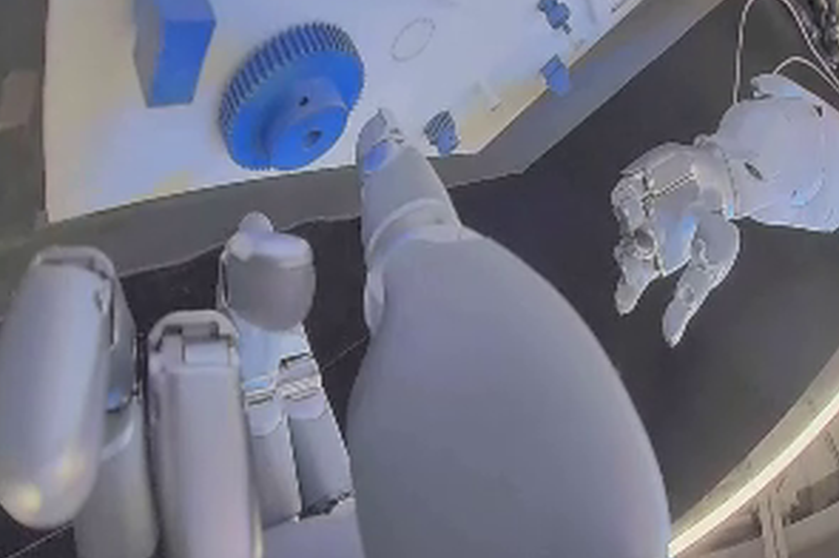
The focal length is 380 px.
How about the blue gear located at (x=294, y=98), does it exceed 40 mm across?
yes
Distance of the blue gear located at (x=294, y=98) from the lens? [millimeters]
about 125 mm
